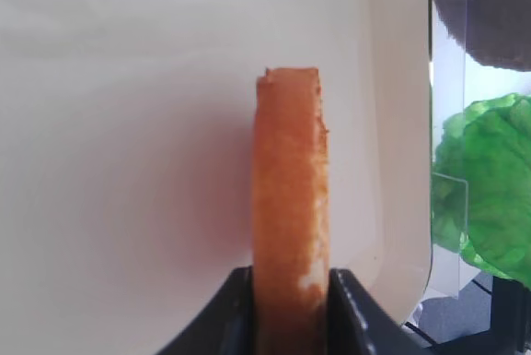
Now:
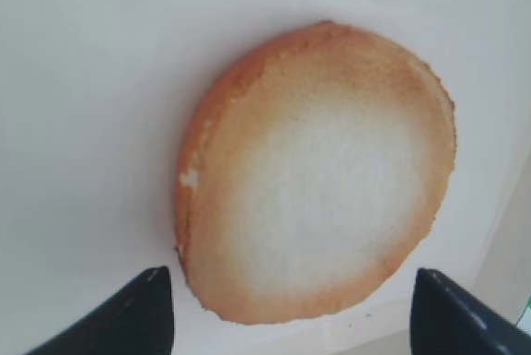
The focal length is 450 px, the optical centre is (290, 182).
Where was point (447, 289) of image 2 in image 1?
on the gripper
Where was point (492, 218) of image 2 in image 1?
[373, 189]
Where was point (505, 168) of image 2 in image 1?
[362, 144]
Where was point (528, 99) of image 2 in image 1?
[352, 82]
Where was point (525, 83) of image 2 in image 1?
[342, 71]
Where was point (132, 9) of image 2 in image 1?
out of view
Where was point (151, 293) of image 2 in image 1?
on the gripper
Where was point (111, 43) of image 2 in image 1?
out of view
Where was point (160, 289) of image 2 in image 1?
on the gripper
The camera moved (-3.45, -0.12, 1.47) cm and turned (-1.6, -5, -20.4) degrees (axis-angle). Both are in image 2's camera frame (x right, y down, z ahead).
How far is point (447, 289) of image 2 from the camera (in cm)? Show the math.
Match in image 1: it moves with the camera, so can't triangulate
Depth by eye ≈ 10.2 cm
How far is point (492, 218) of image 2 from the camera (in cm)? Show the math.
Match in image 1: (373, 189)
Lens distortion: small
Corrected for the turn = (373, 189) rotated by (1.6, 5, 20.4) degrees = (408, 213)
Shift in x = 408 - 492 = -84 px
Pixels from centre = 408 - 290 = 118 px
Depth = (focal length * move right - pixels from centre * move ahead) / shift = (450 * (-3.45) - 118 * 1.47) / (-84) = (-1552.5 - 173.46) / (-84) = -1725.96 / (-84) = 20.5 cm
